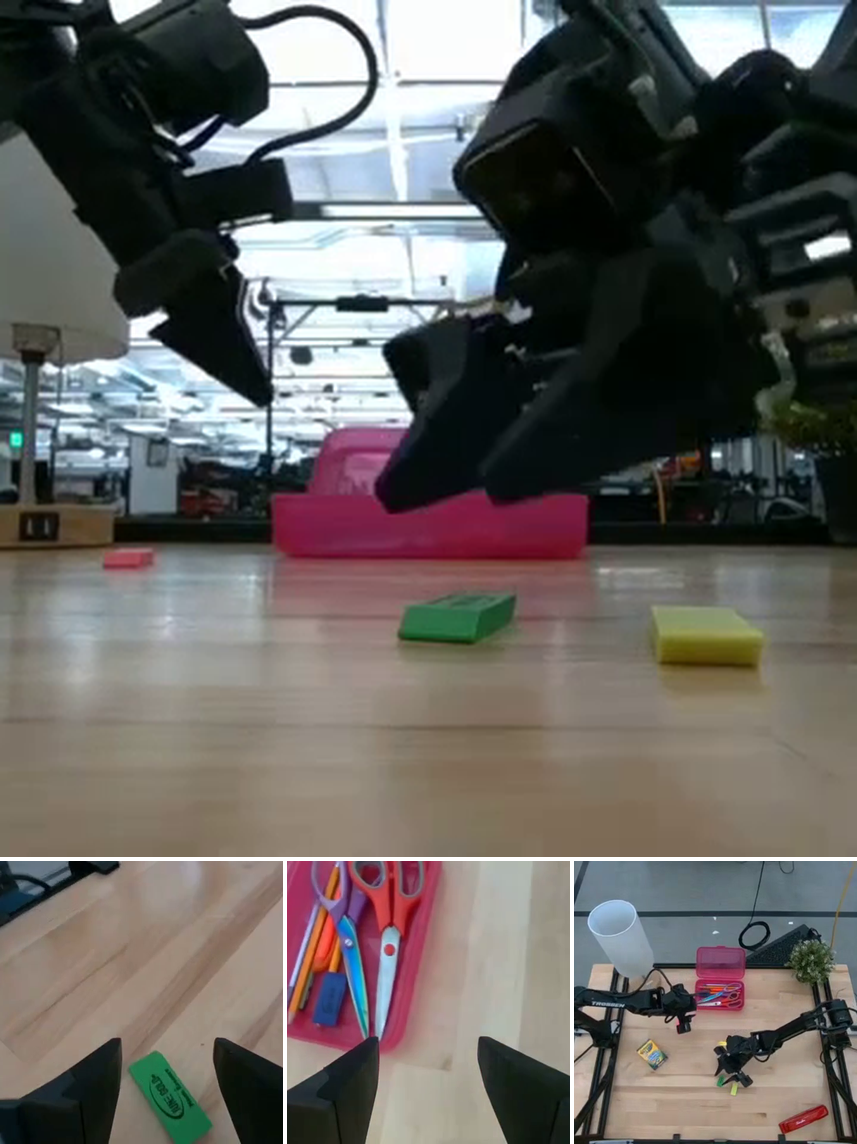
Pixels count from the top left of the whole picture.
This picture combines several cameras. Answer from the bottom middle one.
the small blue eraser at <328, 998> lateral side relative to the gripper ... left
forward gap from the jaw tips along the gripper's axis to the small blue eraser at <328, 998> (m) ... 0.12
